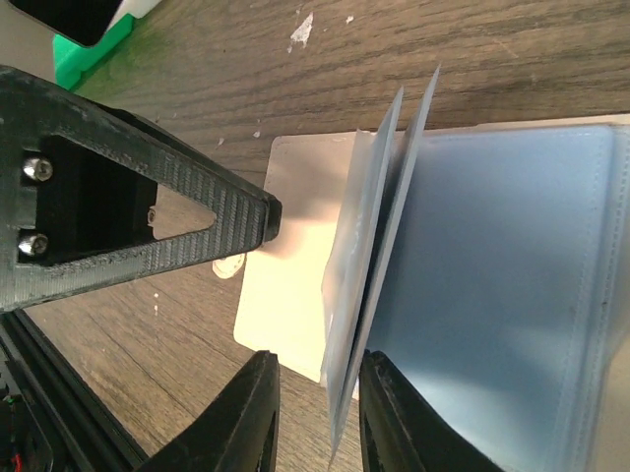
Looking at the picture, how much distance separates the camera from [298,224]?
178mm

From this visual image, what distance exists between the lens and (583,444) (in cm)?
10.1

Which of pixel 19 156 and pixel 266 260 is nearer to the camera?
pixel 19 156

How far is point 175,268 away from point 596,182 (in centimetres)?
12.3

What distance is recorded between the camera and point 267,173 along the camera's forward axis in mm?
198

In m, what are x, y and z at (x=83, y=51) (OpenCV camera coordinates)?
(-0.214, -0.172, 0.353)

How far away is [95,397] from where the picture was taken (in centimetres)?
29.1

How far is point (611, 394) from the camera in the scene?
9.9 centimetres

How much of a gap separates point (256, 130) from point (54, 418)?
30.1cm

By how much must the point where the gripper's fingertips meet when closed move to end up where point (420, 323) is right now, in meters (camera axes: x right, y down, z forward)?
(0.036, -0.004, 0.037)

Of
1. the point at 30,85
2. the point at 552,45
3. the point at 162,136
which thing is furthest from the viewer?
the point at 162,136

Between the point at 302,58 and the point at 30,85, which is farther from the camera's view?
the point at 302,58

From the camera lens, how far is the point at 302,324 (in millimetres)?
166

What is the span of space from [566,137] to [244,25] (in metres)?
0.20

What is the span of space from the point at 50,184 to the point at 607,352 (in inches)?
6.28

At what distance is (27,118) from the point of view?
9.9cm

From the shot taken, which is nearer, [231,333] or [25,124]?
[25,124]

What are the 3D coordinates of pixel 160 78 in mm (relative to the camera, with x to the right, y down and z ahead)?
(-121, -125, 303)

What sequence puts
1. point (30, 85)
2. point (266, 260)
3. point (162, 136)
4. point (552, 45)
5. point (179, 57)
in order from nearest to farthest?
1. point (30, 85)
2. point (552, 45)
3. point (162, 136)
4. point (266, 260)
5. point (179, 57)

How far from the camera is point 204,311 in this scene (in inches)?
8.56

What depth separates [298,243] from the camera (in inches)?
6.92

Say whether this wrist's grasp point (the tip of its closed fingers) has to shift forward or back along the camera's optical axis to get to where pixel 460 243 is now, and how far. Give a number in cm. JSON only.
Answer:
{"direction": "forward", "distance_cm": 3.2}

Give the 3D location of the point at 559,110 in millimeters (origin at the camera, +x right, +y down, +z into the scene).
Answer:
(77, -39, 118)

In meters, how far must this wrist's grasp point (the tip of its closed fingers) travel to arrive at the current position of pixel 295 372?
0.08

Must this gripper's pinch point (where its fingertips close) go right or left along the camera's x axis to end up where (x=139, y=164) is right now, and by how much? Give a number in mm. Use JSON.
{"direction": "left", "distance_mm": 51}

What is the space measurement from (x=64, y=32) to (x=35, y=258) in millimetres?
80

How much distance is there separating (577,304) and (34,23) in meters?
0.20
